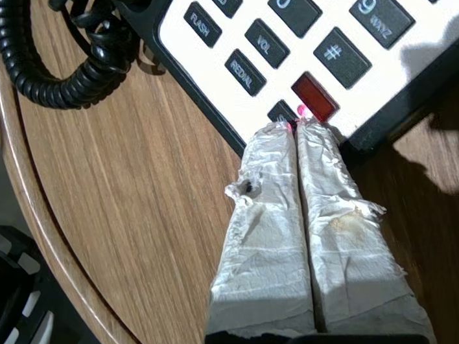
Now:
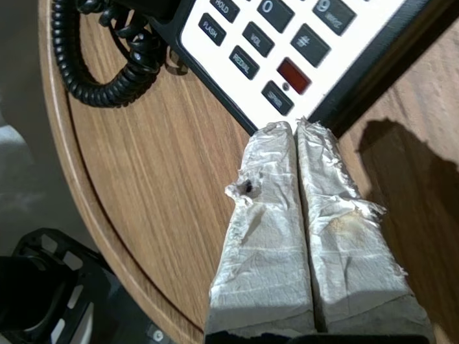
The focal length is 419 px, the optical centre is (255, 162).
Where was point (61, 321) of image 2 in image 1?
[14, 330]
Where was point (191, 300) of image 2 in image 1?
[163, 343]
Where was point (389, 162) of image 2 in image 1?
[423, 206]
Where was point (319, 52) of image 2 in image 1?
[355, 70]
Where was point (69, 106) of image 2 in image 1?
[17, 103]
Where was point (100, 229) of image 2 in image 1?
[54, 250]
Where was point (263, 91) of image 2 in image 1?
[270, 114]
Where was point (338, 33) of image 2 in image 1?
[386, 45]
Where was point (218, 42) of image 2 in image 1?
[210, 42]
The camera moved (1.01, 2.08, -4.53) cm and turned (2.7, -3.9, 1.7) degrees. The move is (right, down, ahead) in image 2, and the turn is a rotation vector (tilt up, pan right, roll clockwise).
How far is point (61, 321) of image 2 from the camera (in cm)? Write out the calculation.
Match in image 1: (14, 330)
Lens distortion: small
Corrected for the turn = (14, 330) rotated by (-2.7, 3.9, -1.7) degrees = (51, 354)
Shift in y = 354 - 321 = 33 px
Pixels from centre = 354 - 162 = 192 px
Depth = (focal length * move down - pixels from centre * move ahead) / shift = (419 * 2.08 - 192 * (-4.53)) / 33 = (871.52 - (-869.76)) / 33 = 1741.28 / 33 = 52.8 cm
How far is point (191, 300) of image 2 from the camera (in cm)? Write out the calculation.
Match in image 1: (163, 343)
Lens distortion: small
Corrected for the turn = (163, 343) rotated by (-2.7, 3.9, -1.7) degrees = (197, 367)
Shift in y = 367 - 300 = 67 px
Pixels from centre = 367 - 162 = 205 px
Depth = (focal length * move down - pixels from centre * move ahead) / shift = (419 * 2.08 - 205 * (-4.53)) / 67 = (871.52 - (-928.65)) / 67 = 1800.17 / 67 = 26.9 cm
